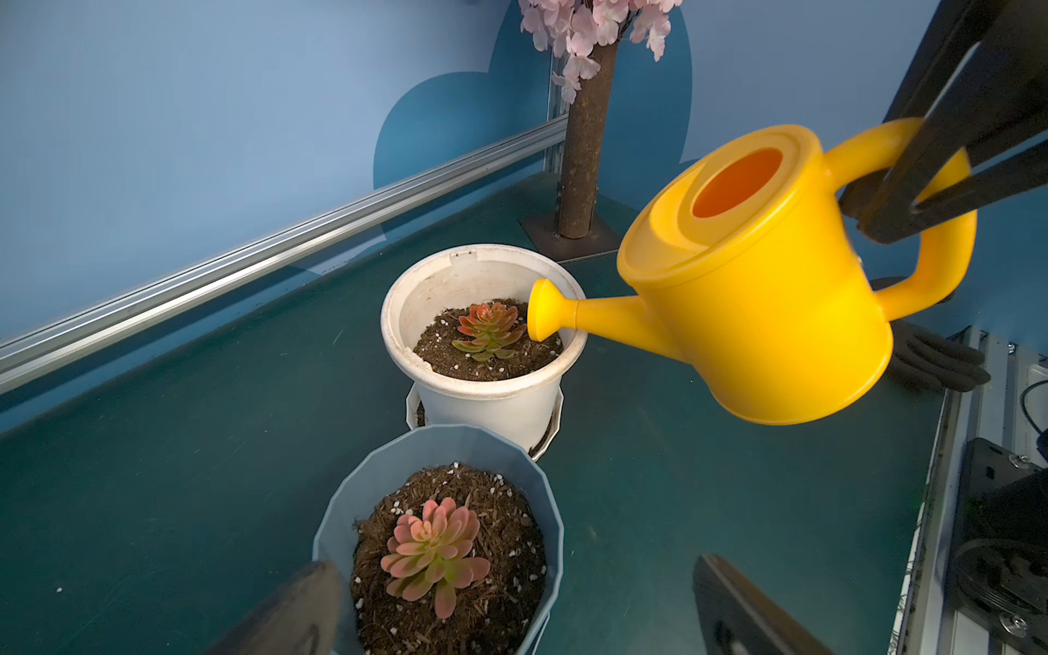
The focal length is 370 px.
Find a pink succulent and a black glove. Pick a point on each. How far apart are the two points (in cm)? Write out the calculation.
Pink succulent: pixel (431, 542), depth ≈ 22.2 cm
Black glove: pixel (933, 362), depth ≈ 43.7 cm
Difference across the image ≈ 55.7 cm
Depth difference = 43.7 - 22.2 = 21.5 cm
Distance = √(difference across the image² + depth difference²) = √(55.7² + 21.5²) = 59.7 cm
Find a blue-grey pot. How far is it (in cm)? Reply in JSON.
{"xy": [438, 444], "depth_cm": 25.6}
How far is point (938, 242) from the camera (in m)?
0.16
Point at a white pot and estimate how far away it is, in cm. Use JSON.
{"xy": [486, 271], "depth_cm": 34.8}
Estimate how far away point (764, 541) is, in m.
0.33
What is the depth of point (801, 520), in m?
0.34
